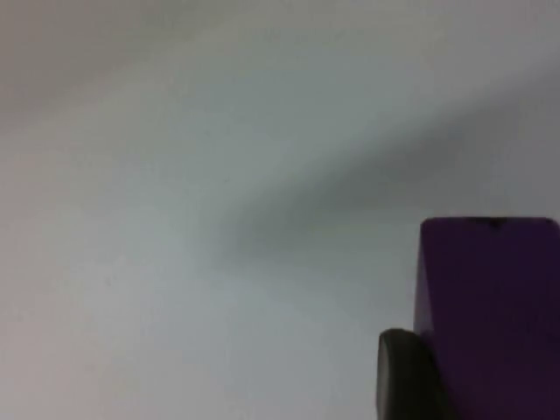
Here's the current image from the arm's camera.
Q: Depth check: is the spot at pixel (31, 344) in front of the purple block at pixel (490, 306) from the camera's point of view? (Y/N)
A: N
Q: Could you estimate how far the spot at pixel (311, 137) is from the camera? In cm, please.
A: 16.0 centimetres
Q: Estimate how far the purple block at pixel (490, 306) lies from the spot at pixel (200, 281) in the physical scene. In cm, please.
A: 9.7 centimetres
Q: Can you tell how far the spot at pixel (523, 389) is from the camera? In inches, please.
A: 3.7 inches
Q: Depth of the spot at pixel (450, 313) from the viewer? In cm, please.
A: 10.4 centimetres
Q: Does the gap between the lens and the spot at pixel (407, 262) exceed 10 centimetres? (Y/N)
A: Y
